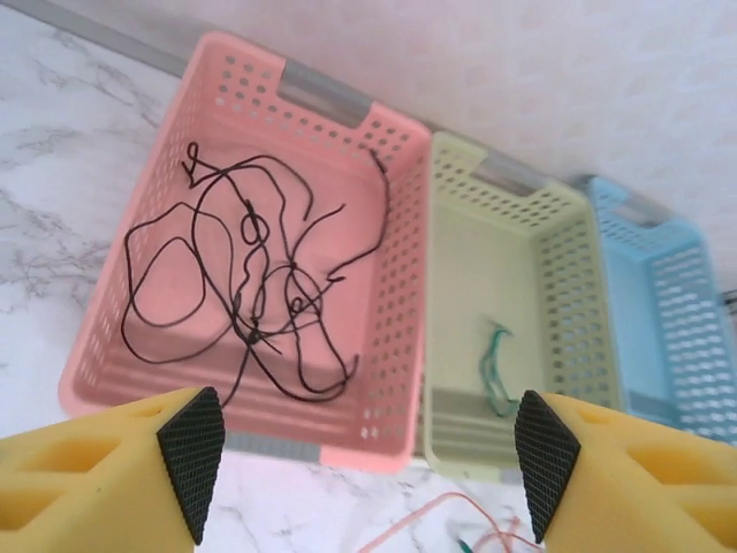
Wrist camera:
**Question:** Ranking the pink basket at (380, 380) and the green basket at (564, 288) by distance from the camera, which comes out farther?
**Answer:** green basket

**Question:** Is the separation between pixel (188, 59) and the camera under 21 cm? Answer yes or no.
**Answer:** no

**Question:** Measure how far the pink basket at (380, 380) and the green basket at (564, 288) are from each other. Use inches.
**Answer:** 9.8

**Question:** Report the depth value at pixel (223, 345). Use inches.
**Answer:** 13.5

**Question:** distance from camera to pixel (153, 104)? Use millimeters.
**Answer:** 392

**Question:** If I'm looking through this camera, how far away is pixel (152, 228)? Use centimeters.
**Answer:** 33.5

